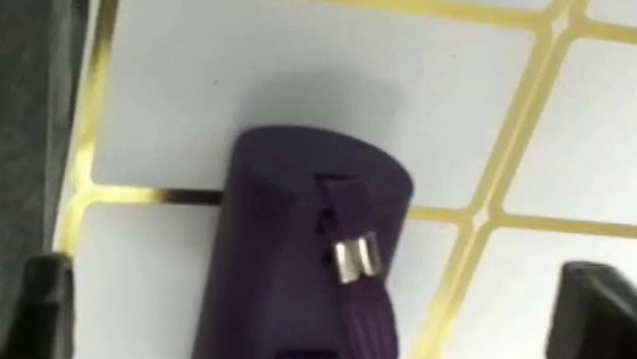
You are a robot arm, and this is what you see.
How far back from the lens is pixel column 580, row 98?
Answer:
22.9cm
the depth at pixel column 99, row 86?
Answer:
18.5cm
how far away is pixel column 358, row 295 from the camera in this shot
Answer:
19.2cm
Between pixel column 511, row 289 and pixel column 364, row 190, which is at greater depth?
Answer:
pixel column 511, row 289
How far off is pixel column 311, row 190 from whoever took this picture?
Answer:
18.5cm
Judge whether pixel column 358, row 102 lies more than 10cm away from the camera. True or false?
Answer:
true
